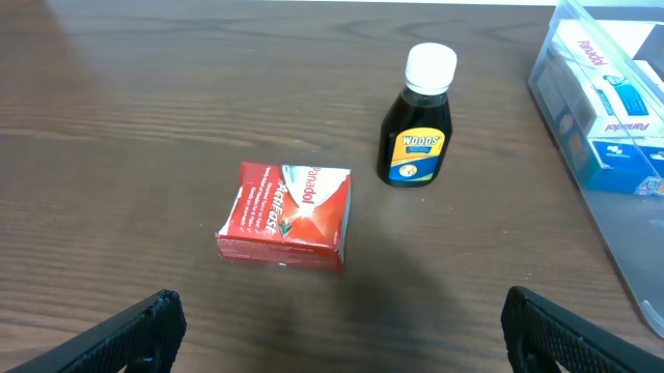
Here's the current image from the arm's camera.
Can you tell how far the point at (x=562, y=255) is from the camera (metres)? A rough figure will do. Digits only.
0.24
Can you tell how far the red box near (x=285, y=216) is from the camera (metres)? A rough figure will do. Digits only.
0.22
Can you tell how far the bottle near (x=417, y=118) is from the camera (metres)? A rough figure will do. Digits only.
0.23
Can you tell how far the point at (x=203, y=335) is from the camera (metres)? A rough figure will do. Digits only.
0.21
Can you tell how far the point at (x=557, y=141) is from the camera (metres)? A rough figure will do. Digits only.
0.31
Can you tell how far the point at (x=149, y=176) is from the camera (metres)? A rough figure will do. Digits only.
0.29
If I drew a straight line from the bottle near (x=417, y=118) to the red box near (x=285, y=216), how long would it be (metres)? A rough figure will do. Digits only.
0.11
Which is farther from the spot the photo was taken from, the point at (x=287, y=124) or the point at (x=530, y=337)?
point at (x=287, y=124)
